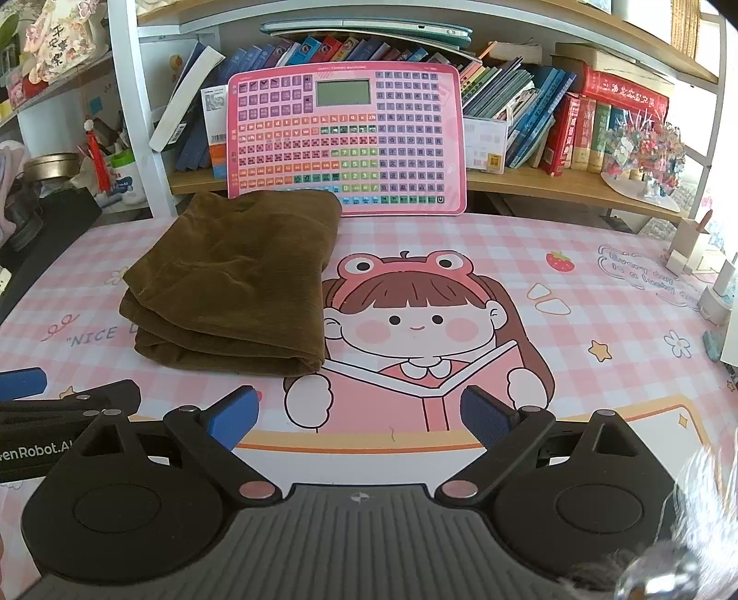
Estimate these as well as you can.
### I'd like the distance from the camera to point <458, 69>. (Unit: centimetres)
39.1 centimetres

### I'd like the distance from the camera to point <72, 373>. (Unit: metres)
0.247 metres

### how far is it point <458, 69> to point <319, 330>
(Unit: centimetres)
42.4 centimetres

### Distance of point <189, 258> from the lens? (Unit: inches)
11.2 inches

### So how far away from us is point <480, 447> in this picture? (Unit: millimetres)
201 millimetres

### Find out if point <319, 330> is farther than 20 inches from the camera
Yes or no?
No

